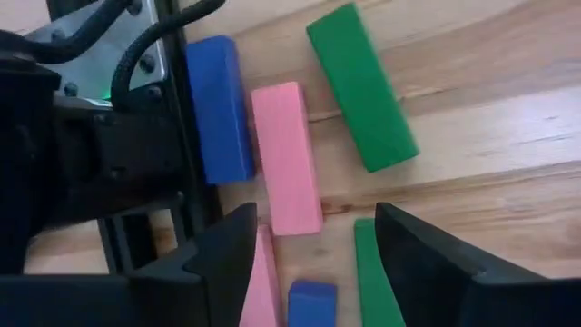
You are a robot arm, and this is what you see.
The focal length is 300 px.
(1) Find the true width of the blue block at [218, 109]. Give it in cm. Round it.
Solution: Maybe 3 centimetres.
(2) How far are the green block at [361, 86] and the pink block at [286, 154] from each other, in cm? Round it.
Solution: ~5 centimetres
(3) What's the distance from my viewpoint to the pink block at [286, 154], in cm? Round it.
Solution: Estimated at 16 centimetres.
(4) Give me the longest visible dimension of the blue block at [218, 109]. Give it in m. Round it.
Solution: I'd say 0.08 metres.
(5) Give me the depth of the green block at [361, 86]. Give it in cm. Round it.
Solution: Roughly 15 centimetres from the viewpoint.
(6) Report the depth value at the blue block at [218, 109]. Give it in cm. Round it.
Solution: Looks like 16 centimetres.
